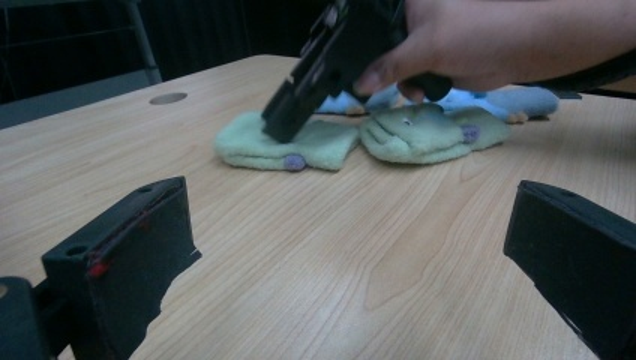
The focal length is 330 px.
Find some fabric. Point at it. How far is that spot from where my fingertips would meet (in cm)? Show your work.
Where the fingertips would meet: at (345, 201), depth ≈ 11.4 cm
Fabric: at (326, 140), depth ≈ 26.2 cm
Forward = object depth − fingertip depth = 26.2 − 11.4 = 14.8 cm
Right of the fingertips ≈ -0.3 cm
Down from the fingertips ≈ -4.0 cm
Distance = √(forward² + right² + down²) = √(14.8² + (-0.3)² + (-4.0)²) = 15.3 cm
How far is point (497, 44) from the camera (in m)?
0.21
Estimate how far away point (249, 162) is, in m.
0.26
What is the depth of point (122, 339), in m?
0.06
